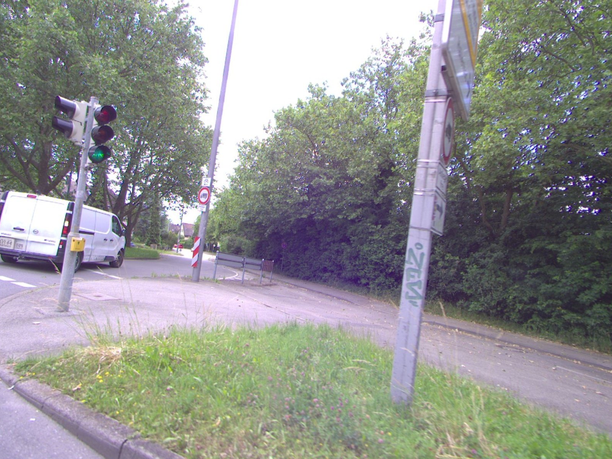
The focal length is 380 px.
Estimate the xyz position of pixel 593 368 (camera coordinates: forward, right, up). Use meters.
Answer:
(9.20, 7.05, -3.29)

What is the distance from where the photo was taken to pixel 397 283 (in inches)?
771

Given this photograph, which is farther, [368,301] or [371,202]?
[371,202]

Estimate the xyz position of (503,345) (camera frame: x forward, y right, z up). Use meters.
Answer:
(10.65, 5.61, -3.17)

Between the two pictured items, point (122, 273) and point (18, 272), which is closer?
point (18, 272)

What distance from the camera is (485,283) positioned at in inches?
572

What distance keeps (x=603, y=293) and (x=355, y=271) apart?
38.8 ft

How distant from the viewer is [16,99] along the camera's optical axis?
13614mm

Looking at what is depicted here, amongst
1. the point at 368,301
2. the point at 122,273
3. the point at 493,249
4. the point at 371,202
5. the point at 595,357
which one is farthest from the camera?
the point at 371,202

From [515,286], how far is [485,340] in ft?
13.2

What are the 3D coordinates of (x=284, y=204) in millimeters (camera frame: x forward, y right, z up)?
(26369, -1476, 1680)

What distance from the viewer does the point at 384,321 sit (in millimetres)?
12414

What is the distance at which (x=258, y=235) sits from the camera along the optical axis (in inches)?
1651

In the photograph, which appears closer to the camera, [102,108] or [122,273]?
[102,108]

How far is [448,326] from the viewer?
12998mm

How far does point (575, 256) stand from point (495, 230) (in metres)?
5.20

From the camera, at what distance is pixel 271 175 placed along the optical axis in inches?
1146

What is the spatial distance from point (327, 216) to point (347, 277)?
12.2ft

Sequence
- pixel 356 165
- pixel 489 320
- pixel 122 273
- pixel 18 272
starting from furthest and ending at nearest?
1. pixel 356 165
2. pixel 489 320
3. pixel 122 273
4. pixel 18 272

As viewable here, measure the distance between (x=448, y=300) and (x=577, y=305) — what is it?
18.9 feet

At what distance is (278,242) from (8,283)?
24.8m

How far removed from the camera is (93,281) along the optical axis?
385 inches

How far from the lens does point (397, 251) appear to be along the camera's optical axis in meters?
19.5
